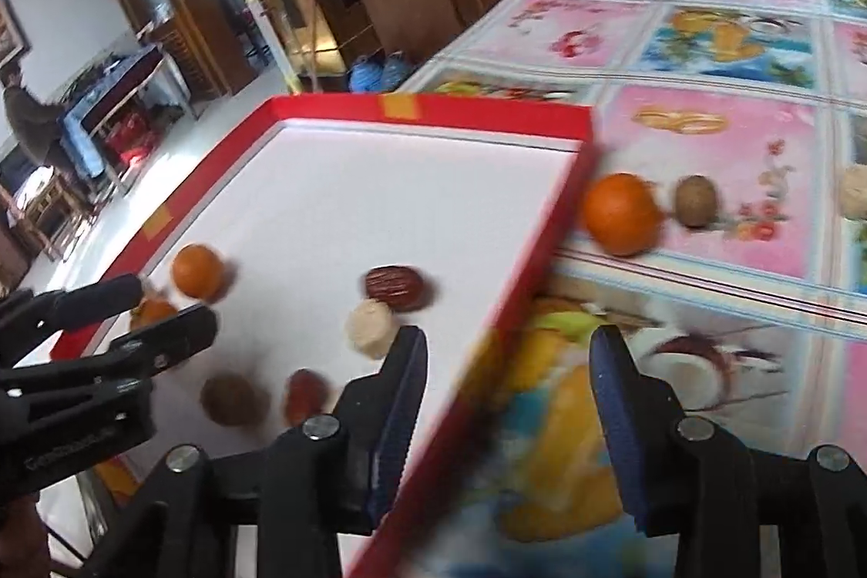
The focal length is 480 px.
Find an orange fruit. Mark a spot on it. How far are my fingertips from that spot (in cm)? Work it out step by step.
Where the fingertips would meet: at (509, 351), depth ≈ 12.9 cm
Orange fruit: at (620, 214), depth ≈ 17.7 cm
Forward = object depth - fingertip depth = 17.7 - 12.9 = 4.8 cm
Right of the fingertips ≈ 4.2 cm
Down from the fingertips ≈ -3.9 cm
Distance = √(forward² + right² + down²) = √(4.8² + 4.2² + (-3.9)²) = 7.5 cm
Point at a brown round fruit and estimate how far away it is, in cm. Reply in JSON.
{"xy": [697, 203], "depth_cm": 18.3}
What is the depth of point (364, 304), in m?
0.180
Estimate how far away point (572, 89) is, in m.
0.298
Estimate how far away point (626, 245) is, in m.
0.181
